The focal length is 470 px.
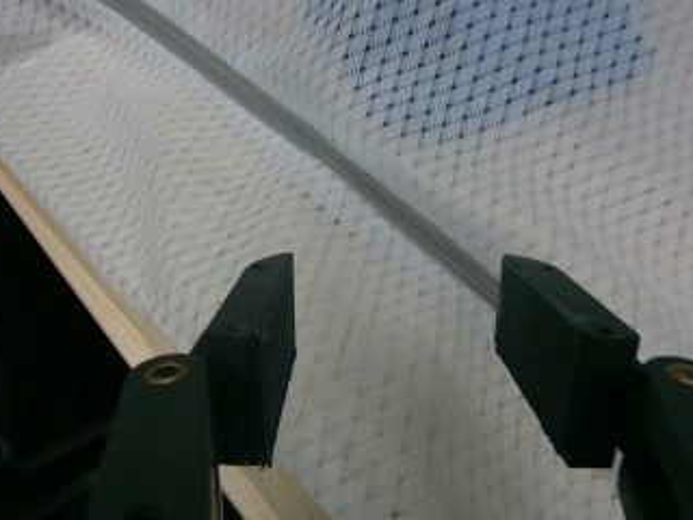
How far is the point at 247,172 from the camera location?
7.09 inches

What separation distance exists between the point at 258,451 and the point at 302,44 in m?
0.178

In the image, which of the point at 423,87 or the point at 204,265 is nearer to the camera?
the point at 204,265

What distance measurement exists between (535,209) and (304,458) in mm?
111

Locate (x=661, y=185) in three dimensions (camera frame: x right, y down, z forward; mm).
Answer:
(111, -26, 163)

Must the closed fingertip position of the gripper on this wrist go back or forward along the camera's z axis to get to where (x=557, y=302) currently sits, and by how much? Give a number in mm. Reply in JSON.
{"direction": "back", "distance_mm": 34}

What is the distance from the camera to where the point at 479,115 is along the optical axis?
7.09 inches

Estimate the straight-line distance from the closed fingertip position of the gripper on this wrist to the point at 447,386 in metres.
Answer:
0.044

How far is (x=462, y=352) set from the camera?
0.462ft

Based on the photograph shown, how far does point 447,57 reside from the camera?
184 mm

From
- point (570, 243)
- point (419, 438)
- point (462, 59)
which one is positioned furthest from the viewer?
point (462, 59)

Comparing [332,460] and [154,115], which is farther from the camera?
[154,115]

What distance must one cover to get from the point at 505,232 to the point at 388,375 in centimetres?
6.3

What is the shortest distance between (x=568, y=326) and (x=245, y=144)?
0.482 ft

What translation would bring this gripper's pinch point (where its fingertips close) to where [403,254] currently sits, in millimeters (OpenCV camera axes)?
(8, -8, 46)

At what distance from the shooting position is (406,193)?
0.169 m

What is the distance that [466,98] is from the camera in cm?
18.2

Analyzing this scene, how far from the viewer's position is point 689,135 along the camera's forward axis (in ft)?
0.559

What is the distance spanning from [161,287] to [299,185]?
0.199 feet

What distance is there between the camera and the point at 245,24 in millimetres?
216

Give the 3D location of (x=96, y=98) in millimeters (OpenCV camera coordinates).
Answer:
(-108, -70, 205)

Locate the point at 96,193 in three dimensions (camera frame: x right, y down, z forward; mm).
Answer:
(-96, -25, 182)

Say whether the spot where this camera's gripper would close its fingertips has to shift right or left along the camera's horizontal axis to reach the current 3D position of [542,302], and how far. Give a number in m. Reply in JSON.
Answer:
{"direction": "right", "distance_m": 0.023}

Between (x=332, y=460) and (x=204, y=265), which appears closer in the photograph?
(x=332, y=460)

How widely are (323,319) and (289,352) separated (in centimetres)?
5.7

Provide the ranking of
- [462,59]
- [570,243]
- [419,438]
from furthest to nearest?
[462,59] > [570,243] > [419,438]

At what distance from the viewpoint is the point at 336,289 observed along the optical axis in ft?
0.510
